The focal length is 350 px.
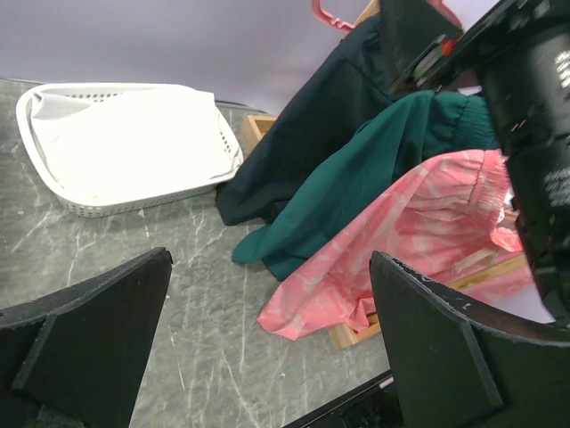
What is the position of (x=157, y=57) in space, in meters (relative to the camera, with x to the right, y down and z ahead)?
(-0.257, -0.322, 0.702)

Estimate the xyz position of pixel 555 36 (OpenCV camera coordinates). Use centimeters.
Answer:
(13.8, -9.1, 17.5)

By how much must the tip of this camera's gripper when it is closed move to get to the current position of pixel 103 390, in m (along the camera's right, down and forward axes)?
(-0.044, 0.031, -0.054)

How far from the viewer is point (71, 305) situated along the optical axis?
0.08 meters

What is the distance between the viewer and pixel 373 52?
47.9cm

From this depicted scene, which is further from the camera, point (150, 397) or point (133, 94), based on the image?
point (133, 94)

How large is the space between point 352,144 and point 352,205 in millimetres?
108

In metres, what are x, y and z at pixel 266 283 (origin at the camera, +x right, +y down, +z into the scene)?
(-0.034, 0.134, 0.693)

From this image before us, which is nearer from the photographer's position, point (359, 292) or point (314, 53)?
point (359, 292)

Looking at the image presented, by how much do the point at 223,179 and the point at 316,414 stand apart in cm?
45.3

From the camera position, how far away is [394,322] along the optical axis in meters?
0.11

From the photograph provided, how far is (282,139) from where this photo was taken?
1.961ft

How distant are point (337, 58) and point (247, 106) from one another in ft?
1.59

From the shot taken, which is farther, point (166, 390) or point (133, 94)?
point (133, 94)

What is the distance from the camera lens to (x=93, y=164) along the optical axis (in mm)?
579

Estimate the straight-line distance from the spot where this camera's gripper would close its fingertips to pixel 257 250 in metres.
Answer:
0.52

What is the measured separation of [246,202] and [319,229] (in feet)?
0.51

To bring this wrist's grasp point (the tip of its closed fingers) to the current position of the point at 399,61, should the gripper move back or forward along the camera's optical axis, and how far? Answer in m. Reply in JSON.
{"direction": "forward", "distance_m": 0.089}

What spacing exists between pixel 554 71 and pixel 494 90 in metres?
0.03

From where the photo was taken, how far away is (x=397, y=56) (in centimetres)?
23.9

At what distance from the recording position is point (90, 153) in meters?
0.58

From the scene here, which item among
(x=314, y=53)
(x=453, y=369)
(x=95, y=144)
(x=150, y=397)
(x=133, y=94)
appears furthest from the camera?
(x=314, y=53)

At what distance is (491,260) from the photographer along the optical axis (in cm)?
55.3

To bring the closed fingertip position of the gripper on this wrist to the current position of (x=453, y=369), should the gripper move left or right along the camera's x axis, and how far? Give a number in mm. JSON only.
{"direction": "right", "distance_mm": 43}

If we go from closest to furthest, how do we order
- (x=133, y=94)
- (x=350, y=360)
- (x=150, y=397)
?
1. (x=150, y=397)
2. (x=133, y=94)
3. (x=350, y=360)

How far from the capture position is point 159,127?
665 millimetres

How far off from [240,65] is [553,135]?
0.74 m
